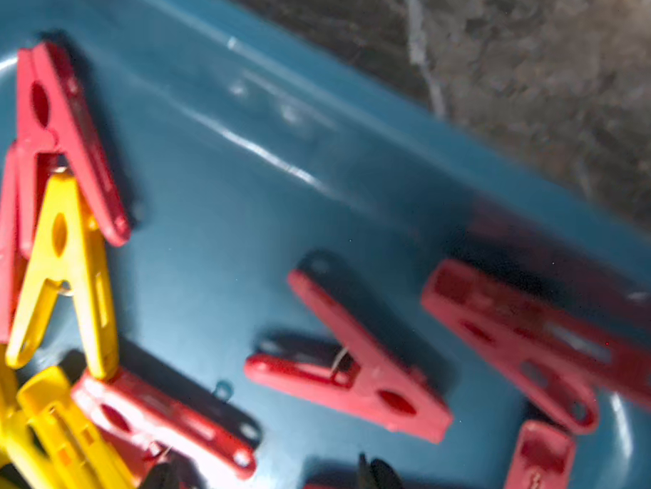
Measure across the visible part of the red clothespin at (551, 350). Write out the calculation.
Real size ≈ 2.4 cm
Edge pixels: (528, 397), (569, 316)
Apparent size = √((569 − 528)² + (397 − 316)²) = 91 px
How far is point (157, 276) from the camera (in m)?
0.145
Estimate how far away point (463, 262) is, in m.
0.131
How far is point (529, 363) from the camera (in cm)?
12.5
